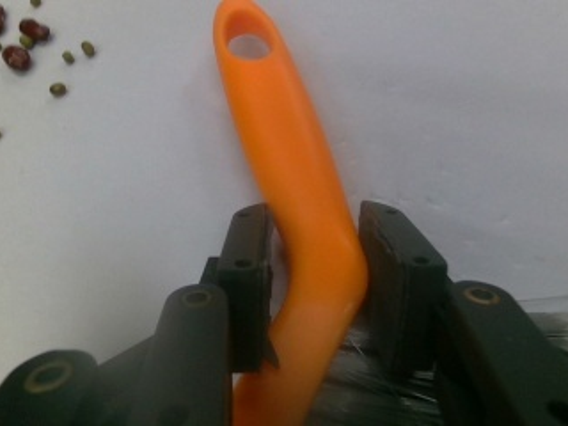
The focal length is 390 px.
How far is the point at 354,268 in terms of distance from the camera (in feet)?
0.279

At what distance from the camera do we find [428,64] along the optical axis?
0.454ft

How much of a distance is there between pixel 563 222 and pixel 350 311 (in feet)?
0.244

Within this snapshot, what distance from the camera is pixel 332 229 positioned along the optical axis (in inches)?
3.45

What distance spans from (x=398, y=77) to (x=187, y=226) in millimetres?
90

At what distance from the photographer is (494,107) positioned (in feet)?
0.424

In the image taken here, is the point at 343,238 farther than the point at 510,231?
No

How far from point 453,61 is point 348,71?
0.124 ft

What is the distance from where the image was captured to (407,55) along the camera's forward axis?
141mm

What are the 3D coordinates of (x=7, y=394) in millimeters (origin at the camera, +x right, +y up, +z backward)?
(-37, -25, -51)

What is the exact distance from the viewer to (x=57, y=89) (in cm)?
14.0

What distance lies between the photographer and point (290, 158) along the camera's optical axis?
93mm

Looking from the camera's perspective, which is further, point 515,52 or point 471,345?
point 515,52

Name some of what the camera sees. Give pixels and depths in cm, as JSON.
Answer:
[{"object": "handle", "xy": [286, 151], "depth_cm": 9.3}]

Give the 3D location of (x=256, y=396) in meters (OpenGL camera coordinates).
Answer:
(-0.005, -0.036, -0.075)

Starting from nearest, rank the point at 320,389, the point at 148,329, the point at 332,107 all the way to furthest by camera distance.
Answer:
the point at 320,389 → the point at 148,329 → the point at 332,107

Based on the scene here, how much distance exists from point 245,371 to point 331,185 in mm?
45

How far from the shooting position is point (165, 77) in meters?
0.143
